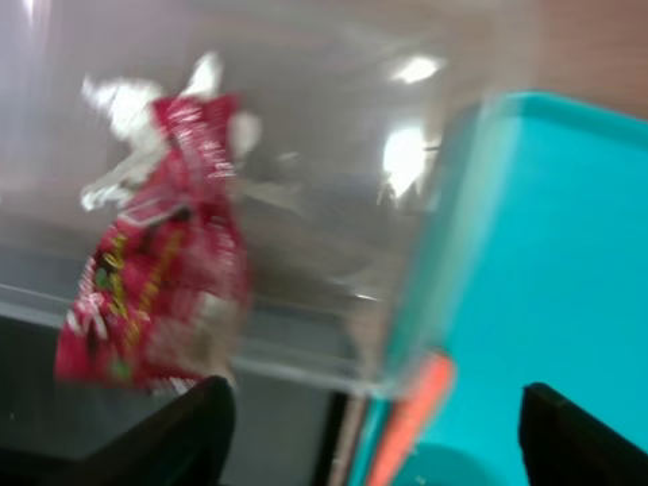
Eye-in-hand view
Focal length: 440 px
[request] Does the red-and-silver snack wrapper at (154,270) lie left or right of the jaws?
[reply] Left
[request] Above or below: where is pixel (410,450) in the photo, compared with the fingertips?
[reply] Below
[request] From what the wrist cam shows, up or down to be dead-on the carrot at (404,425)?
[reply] Down
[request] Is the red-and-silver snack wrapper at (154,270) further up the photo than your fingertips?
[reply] Yes
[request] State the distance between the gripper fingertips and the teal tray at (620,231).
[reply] 0.274 metres
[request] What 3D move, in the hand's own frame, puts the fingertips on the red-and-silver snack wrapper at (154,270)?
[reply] 0.101 metres left / 0.026 metres down / 0.102 metres forward
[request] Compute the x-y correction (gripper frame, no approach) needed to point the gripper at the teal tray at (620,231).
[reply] 0.170 metres right / 0.054 metres down
